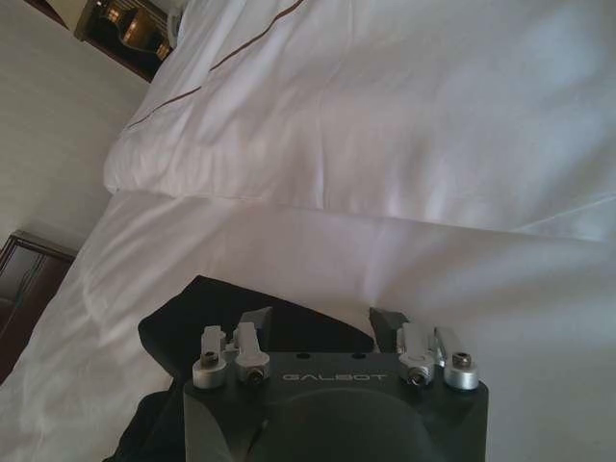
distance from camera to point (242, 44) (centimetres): 42.9
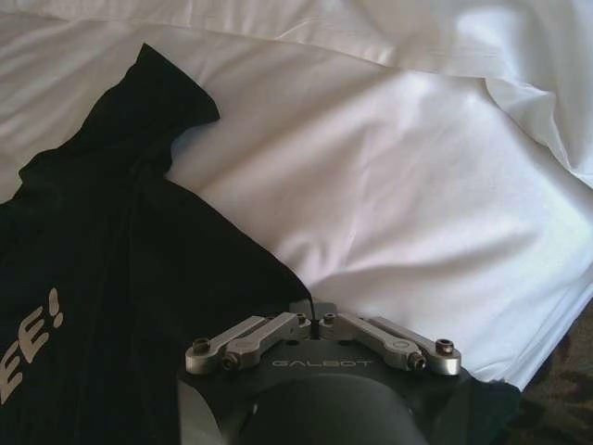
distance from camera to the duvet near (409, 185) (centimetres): 26.2
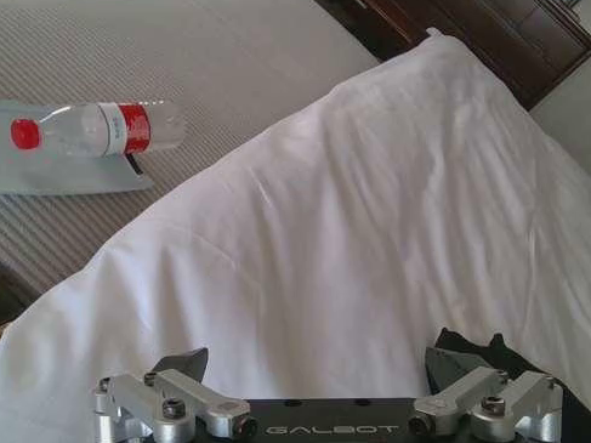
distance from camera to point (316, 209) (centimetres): 46.8
